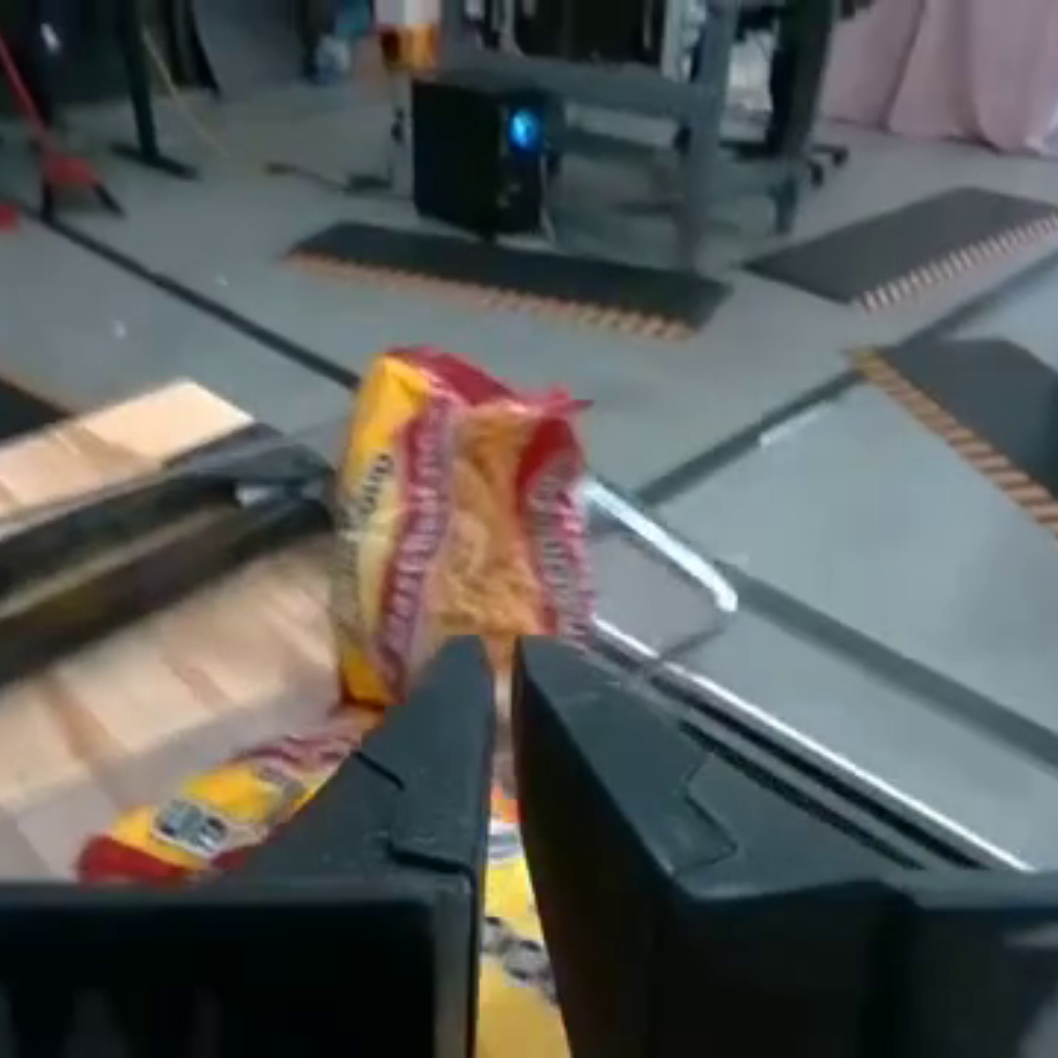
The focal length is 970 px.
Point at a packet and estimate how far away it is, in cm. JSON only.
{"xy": [462, 545], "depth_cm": 28.9}
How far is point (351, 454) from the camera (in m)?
0.328
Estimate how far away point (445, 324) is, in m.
2.743
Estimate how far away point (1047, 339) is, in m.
2.582
